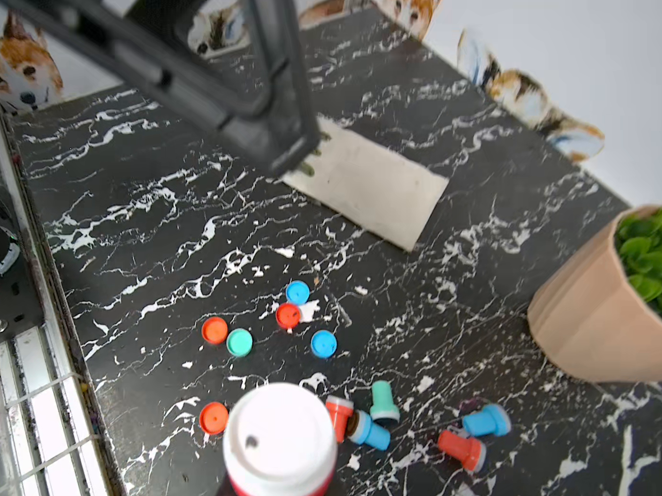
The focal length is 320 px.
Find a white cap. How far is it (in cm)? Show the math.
Location: (258, 454)
Opposite edges: (223, 455), (333, 432)
Span in pixels = sqrt((333 - 223)^2 + (455 - 432)^2) = 112 px
Actual span: about 2.4 cm
Depth = focal length * actual span / span in pixels = 320 * 2.4 / 112 = 6.9 cm
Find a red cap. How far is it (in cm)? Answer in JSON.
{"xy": [287, 313], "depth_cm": 35.2}
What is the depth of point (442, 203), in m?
0.436
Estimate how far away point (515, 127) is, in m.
0.514
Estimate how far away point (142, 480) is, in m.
0.280
